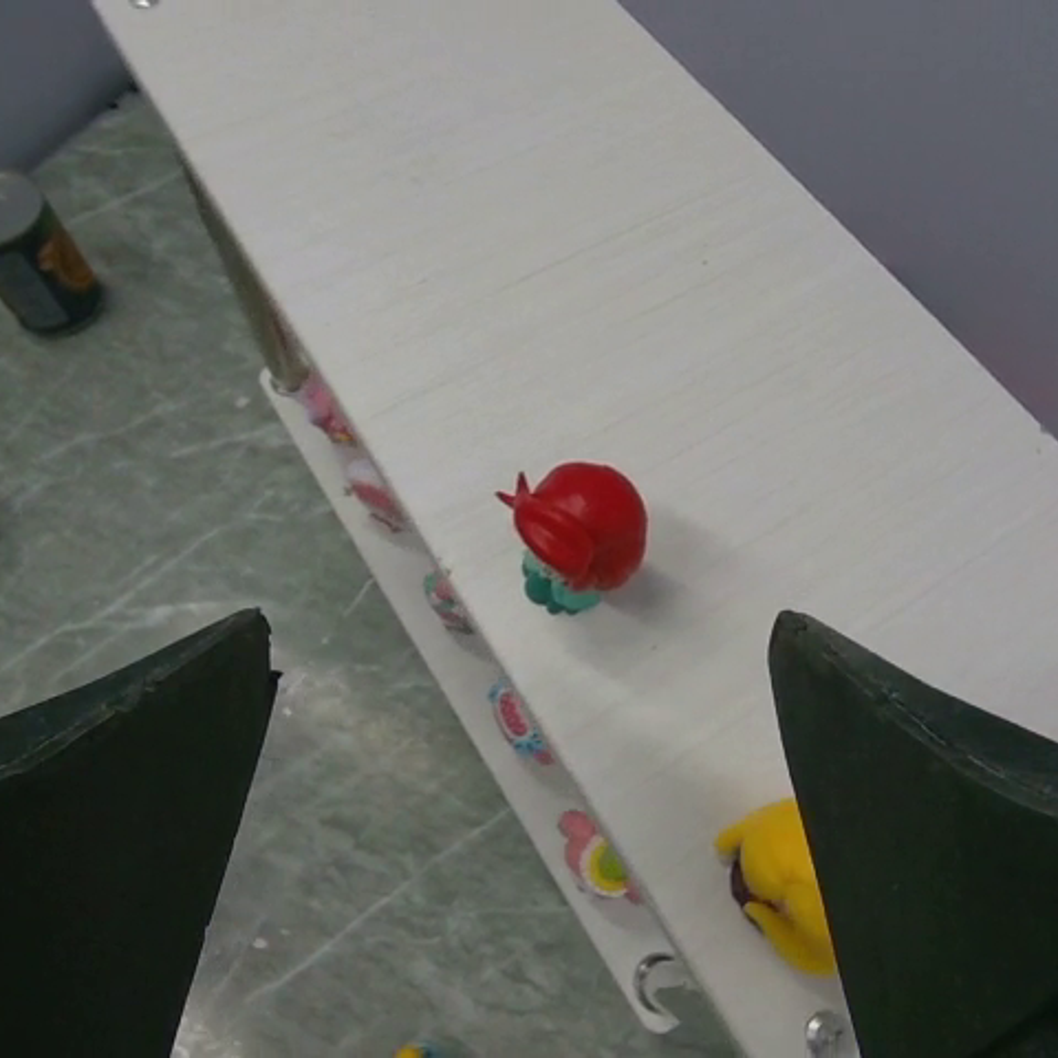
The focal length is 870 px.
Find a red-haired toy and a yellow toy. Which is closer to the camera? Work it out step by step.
Red-haired toy: at (580, 523), depth ≈ 21.7 cm
Yellow toy: at (765, 847), depth ≈ 19.0 cm
Depths: 19.0 < 21.7
Answer: yellow toy
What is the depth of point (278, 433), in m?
0.683
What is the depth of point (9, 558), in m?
0.631
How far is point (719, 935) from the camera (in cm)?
22.2
